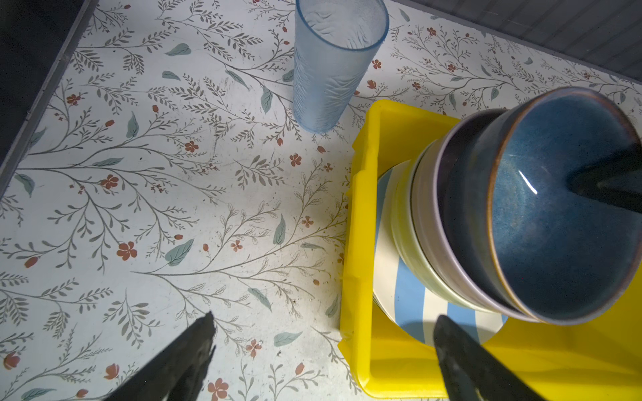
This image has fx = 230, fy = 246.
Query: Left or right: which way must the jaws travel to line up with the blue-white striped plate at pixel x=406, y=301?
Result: Right
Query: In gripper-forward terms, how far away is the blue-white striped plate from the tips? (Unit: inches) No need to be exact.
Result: 4 inches
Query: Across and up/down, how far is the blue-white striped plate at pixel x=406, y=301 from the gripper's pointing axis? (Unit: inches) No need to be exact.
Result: 4 inches to the right and 4 inches down
